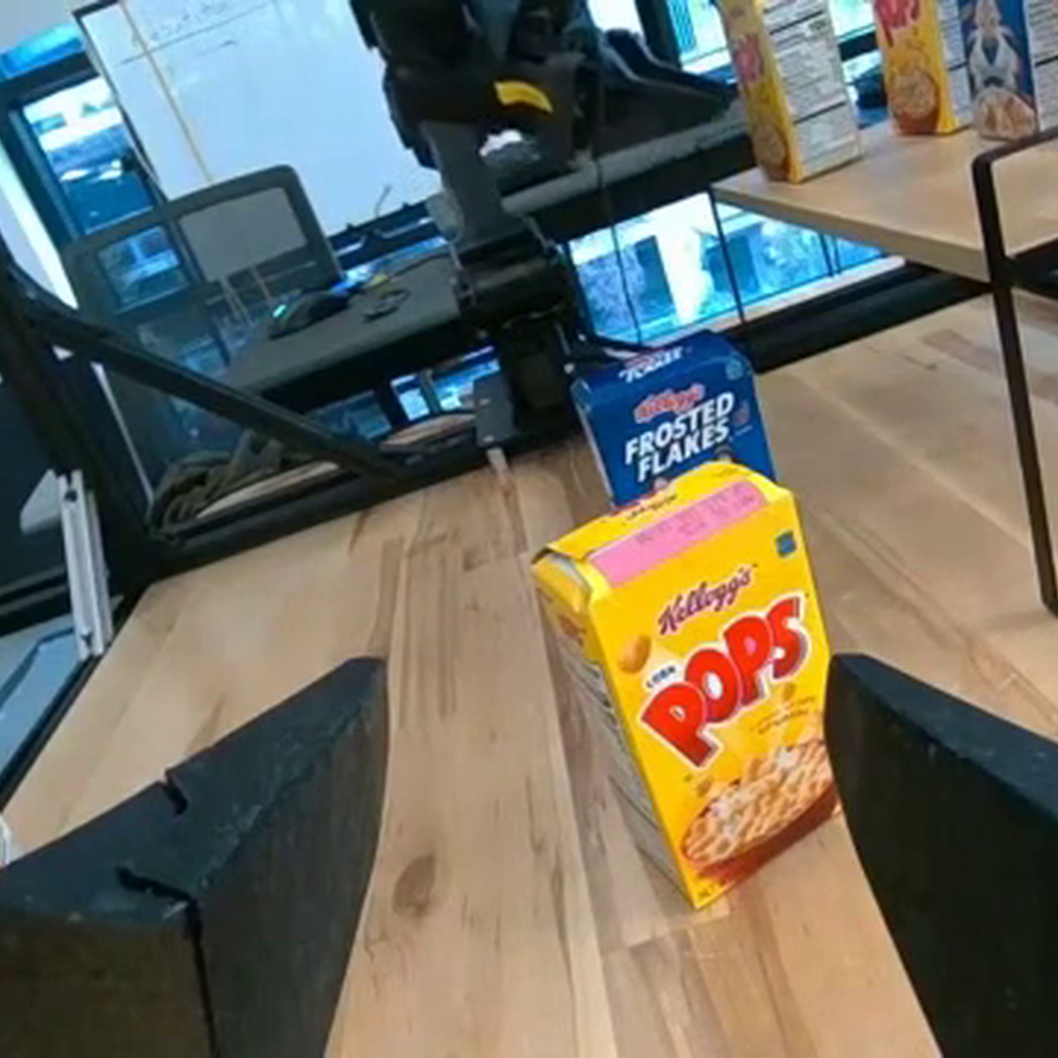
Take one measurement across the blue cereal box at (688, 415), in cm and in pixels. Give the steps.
Physical span ≈ 7.6 cm
Opposite edges: (589, 440), (755, 400)
Span in pixels = √((755 - 589)² + (440 - 400)²) = 171 px
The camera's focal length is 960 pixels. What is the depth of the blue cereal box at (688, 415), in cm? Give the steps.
Depth = focal length × physical span / span in pixels = 960 × 7.6 / 171 = 42.7 cm
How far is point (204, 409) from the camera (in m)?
0.729
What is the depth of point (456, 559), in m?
0.621
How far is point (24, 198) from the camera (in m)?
3.468
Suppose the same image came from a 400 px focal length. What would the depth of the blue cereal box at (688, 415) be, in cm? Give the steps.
Depth = focal length × physical span / span in pixels = 400 × 7.6 / 171 = 17.8 cm
